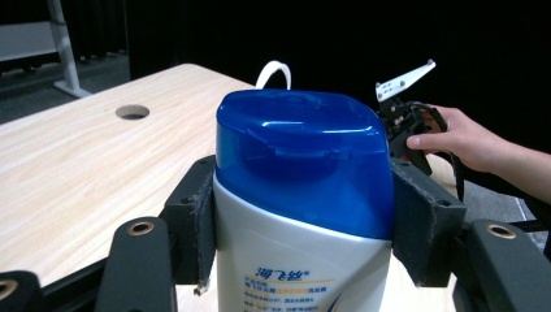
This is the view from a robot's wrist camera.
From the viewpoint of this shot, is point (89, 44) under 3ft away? No
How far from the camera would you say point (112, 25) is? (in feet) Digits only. 6.6
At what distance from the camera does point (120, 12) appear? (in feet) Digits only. 6.6
